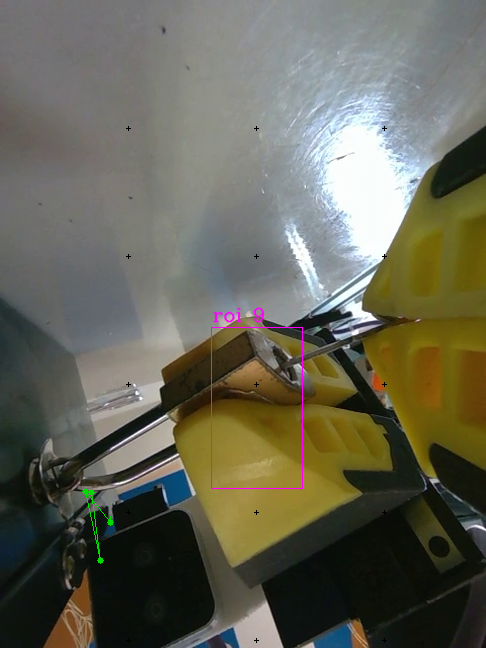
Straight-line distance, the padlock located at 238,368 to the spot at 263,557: 2 inches.
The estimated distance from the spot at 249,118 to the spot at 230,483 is 3 inches.
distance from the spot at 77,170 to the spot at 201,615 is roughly 6 inches
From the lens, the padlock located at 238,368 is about 3 inches away.
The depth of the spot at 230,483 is 3 inches.
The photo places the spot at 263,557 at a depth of 4 inches.
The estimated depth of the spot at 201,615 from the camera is 6 inches.
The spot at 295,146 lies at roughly 4 inches from the camera.
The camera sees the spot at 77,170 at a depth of 3 inches.
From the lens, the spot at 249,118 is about 3 inches away.
